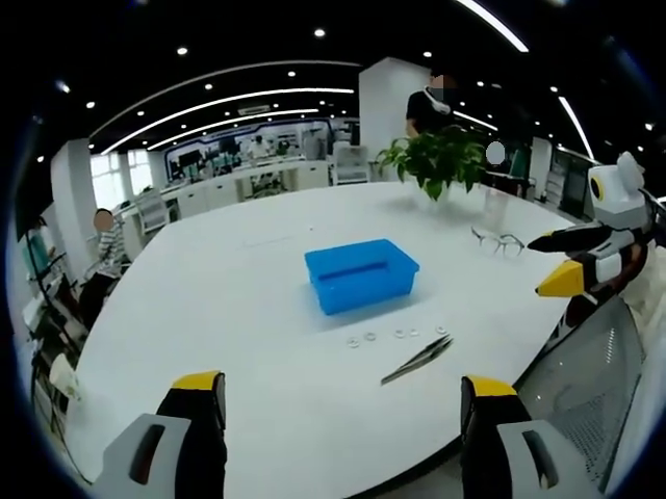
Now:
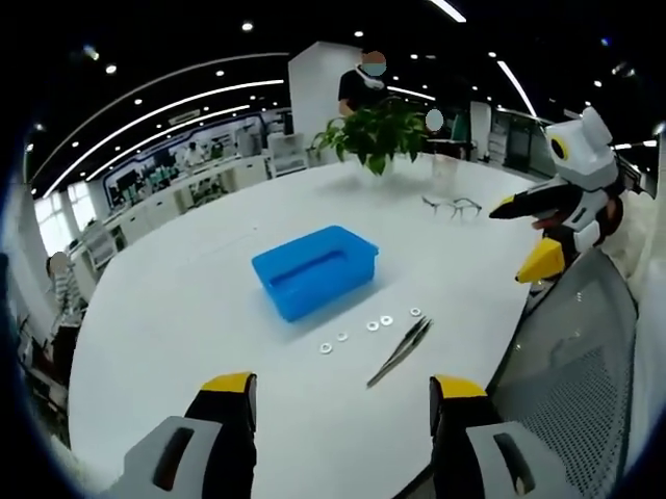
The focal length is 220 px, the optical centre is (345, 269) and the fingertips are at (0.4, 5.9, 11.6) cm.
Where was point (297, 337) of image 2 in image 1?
[331, 329]
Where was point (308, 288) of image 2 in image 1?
[351, 288]
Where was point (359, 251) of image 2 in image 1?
[402, 265]
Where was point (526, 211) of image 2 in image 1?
[561, 248]
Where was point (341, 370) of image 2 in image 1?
[363, 365]
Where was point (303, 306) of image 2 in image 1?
[342, 304]
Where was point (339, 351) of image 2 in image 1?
[366, 349]
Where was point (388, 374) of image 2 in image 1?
[402, 377]
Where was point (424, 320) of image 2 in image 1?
[446, 338]
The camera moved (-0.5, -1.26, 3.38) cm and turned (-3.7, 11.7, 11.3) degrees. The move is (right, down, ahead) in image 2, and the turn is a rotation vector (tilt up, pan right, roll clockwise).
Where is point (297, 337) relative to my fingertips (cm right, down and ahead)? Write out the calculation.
In image 1: (331, 329)
Lens distortion: too large to triangulate
Estimated depth ≈ 26.8 cm
Right of the camera ≈ -6.1 cm
Down from the camera ≈ 8.7 cm
From the fingertips = (right, down, depth) − fingertips = (-6.1, 8.7, 26.8) − (0.4, 5.9, 11.6) = (-6.5, 2.8, 15.2) cm
Between the fingers? no
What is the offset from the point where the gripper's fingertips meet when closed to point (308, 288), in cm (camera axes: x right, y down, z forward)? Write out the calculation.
In image 1: (351, 288)
Lens distortion: small
Without the rotation = (351, 288) rotated by (3.7, -11.7, -11.3) degrees = (308, 277)
Disparity in y = 277 − 288 = -11 px
Pixels from centre = 277 − 269 = 8 px
Depth = (focal length × move down − pixels from centre × move ahead) ÷ disparity = (220 × (-1.26) − 8 × 3.38) ÷ (-11) = (-277.2 − 27.04) ÷ (-11) = -304.24 ÷ (-11) = 27.7 cm
Right of the camera = (x − centre x) × depth ÷ focal length = (308 − 345) × 27.7 ÷ 220 = -4.7 cm
Down from the camera = (y − centre y) × depth ÷ focal length = (288 − 269) × 27.7 ÷ 220 = 2.4 cm
From the fingertips = (right, down, depth) − fingertips = (-4.7, 2.4, 27.7) − (0.4, 5.9, 11.6) = (-5.1, -3.5, 16.1) cm
Between the fingers? no
